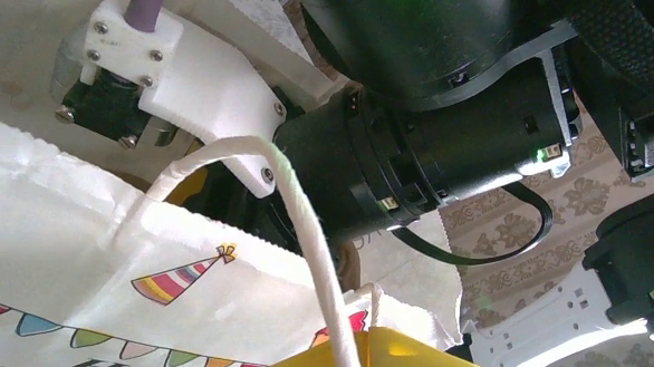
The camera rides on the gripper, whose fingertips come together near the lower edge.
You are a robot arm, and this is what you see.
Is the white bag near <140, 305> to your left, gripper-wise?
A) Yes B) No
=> A
